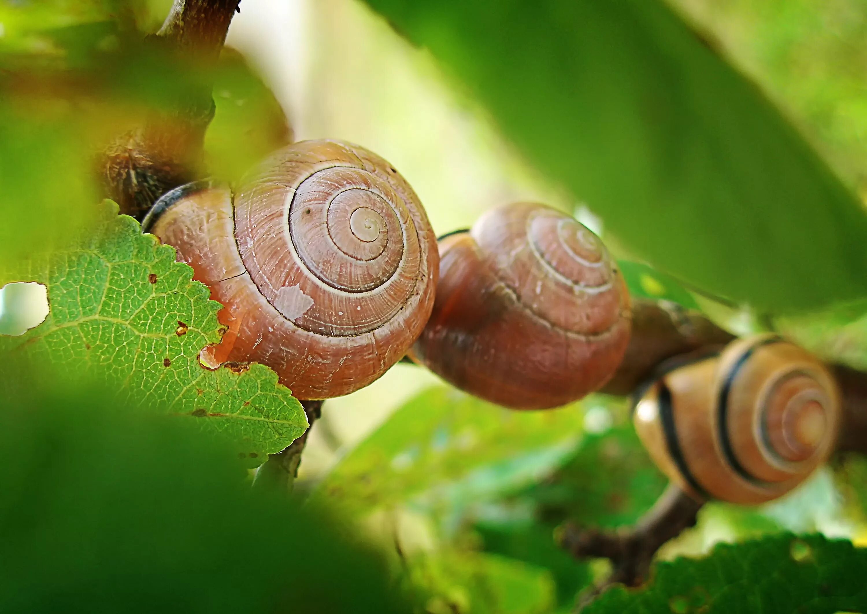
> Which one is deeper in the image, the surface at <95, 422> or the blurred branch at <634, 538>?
The blurred branch at <634, 538>.
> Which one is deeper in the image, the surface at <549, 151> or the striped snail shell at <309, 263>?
The surface at <549, 151>.
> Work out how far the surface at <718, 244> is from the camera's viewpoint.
Roughly 10.3 cm.
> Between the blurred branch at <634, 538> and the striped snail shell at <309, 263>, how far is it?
Roughly 6.0 cm.
